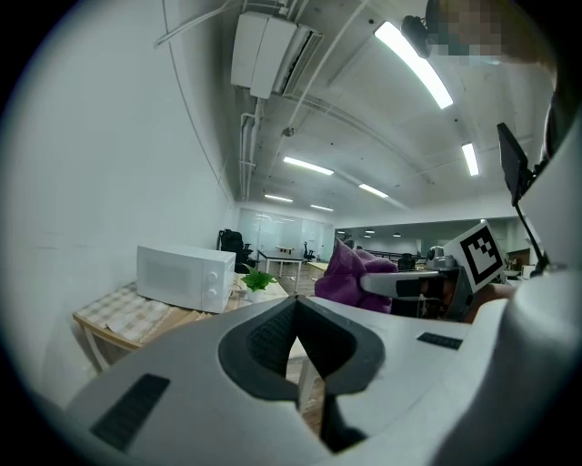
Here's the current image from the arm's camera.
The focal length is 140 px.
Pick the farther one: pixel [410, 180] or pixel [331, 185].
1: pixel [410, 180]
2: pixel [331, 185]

2

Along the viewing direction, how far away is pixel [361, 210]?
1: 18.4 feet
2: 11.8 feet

1

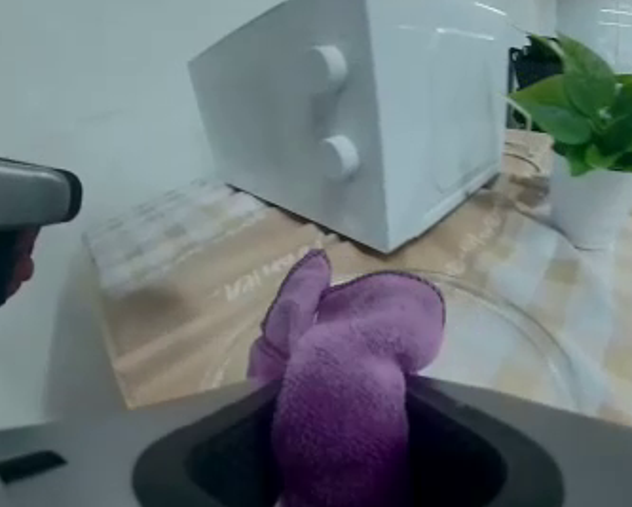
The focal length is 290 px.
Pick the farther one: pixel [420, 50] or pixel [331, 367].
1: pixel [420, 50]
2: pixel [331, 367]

1

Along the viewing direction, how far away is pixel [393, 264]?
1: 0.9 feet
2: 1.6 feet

1

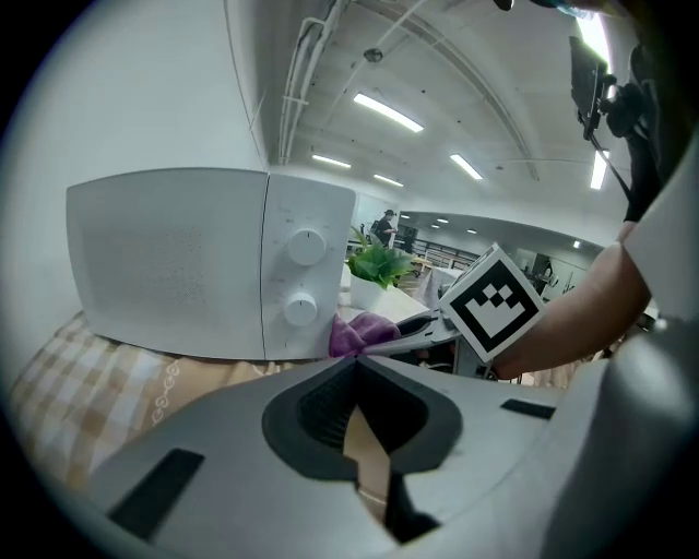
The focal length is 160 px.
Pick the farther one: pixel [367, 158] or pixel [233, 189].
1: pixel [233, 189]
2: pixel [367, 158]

2

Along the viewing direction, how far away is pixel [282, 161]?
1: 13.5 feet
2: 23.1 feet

1

